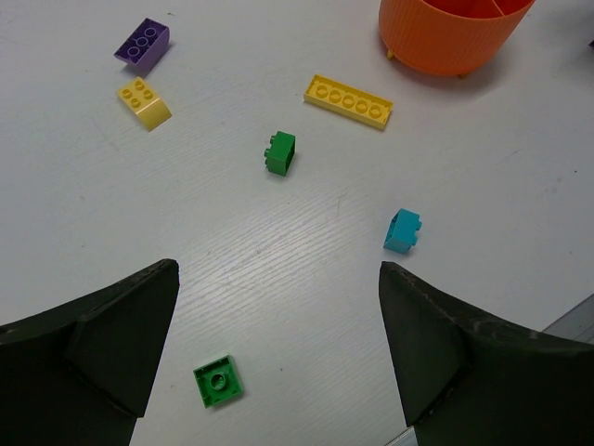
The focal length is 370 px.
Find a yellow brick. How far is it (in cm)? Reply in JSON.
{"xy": [327, 93], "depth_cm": 40.8}
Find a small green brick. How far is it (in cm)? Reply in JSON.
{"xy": [219, 385], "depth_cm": 30.6}
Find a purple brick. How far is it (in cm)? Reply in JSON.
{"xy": [143, 48], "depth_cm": 41.4}
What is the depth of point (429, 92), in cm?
42.3
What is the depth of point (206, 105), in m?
0.412
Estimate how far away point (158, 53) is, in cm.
42.6
